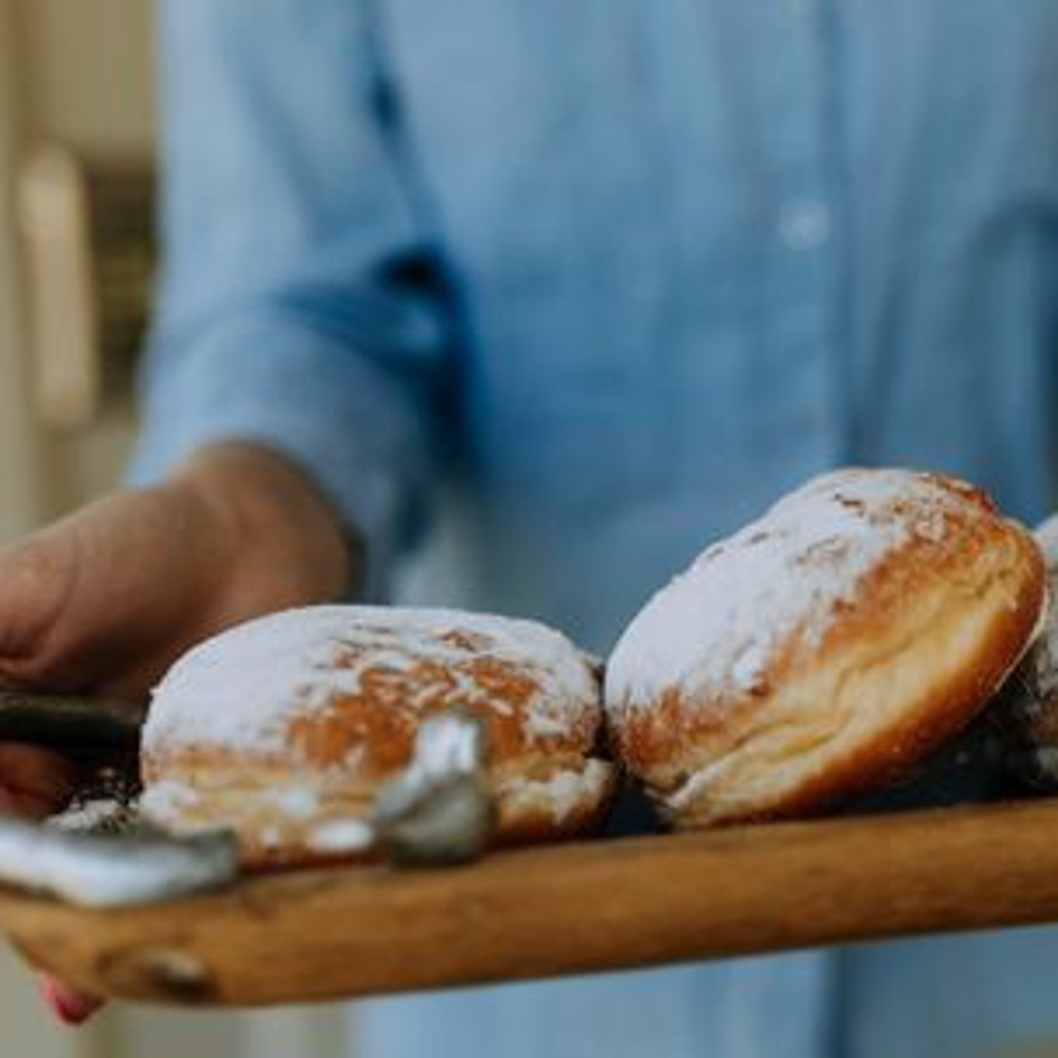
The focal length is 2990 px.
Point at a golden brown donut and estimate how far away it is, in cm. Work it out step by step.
Location: (360, 722)
Opposite edges: (144, 743), (600, 708)
Size in the image = √((600 - 144)² + (743 - 708)²) = 457 px
Actual size ≈ 9.0 cm
Distance = focal length × actual size / size in the image = 2990 × 9.0 / 457 = 58.9 cm
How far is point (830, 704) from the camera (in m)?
0.595
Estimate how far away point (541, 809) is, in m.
0.586
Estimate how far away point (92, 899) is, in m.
0.529
